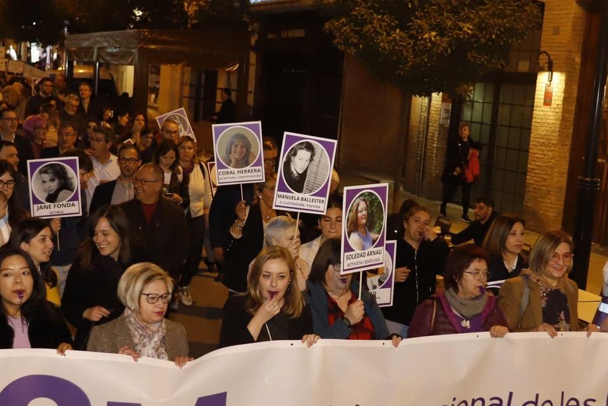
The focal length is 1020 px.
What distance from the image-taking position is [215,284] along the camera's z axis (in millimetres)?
12540

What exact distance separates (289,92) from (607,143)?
14106 mm

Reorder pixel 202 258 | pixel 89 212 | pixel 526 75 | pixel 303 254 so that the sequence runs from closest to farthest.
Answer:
pixel 303 254, pixel 89 212, pixel 202 258, pixel 526 75

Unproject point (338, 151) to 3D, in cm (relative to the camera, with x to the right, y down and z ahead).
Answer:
(88, -129, 2570)

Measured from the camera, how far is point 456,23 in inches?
551

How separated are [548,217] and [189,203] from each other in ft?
27.7

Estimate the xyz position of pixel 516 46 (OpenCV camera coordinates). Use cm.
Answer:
(399, -294, 1921)

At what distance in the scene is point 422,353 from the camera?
491cm

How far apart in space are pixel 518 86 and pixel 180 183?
9610 mm

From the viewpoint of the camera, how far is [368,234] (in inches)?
265

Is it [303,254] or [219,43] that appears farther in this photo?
[219,43]

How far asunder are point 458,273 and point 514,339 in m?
0.51

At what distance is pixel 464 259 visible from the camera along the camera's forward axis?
5.44m

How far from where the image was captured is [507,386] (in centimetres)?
514

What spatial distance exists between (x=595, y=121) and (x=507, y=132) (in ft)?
28.6

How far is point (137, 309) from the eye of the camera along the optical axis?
185 inches

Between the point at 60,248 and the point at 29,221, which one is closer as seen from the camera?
the point at 29,221

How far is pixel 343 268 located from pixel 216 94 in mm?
29909

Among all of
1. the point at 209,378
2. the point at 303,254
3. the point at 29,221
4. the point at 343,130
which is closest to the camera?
the point at 209,378

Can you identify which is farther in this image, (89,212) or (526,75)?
(526,75)

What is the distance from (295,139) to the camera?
814 centimetres

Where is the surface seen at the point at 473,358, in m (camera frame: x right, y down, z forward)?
(0.84, 0.77, 5.03)

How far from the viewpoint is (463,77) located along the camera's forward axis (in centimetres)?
1471
